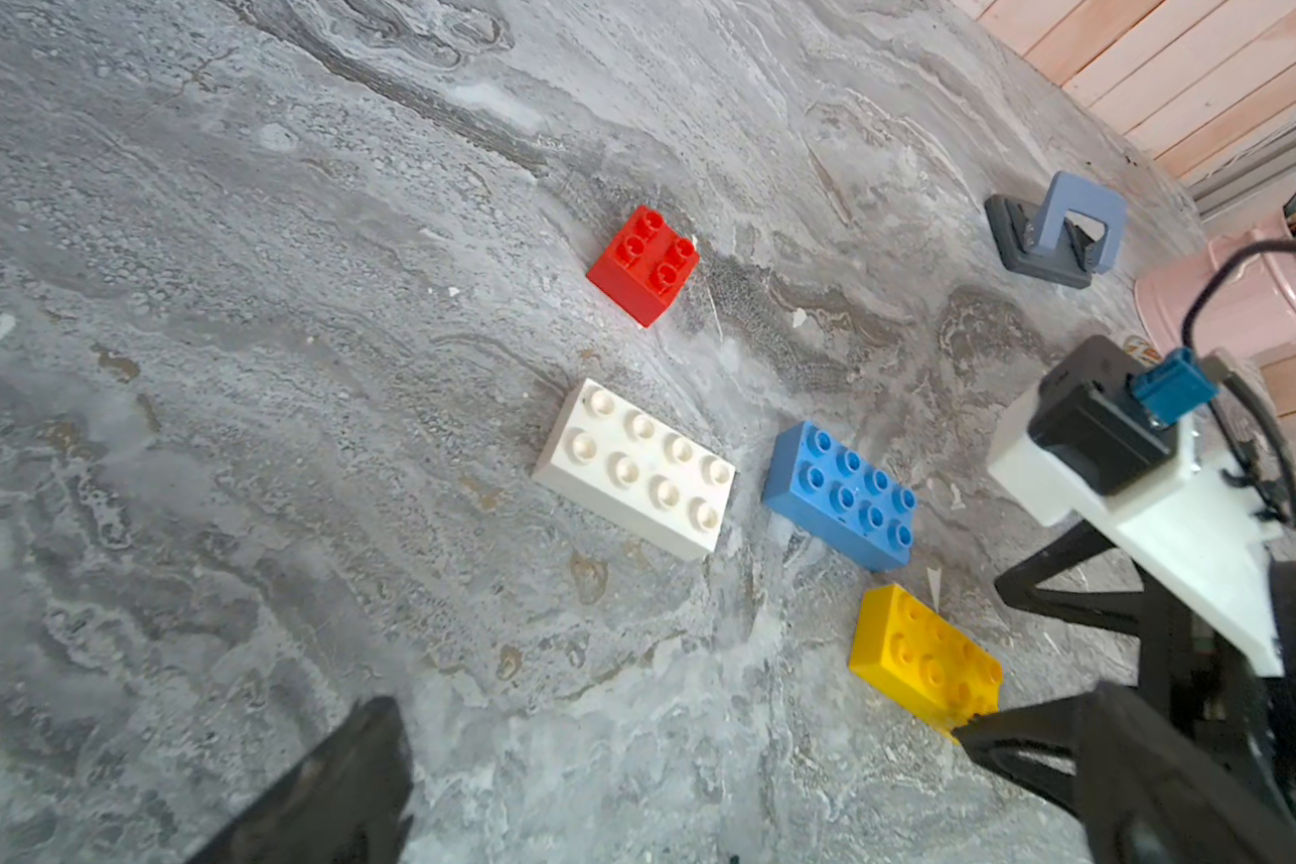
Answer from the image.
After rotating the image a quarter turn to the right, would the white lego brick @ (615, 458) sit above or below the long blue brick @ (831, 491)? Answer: above
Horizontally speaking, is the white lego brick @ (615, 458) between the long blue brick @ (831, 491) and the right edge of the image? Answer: no
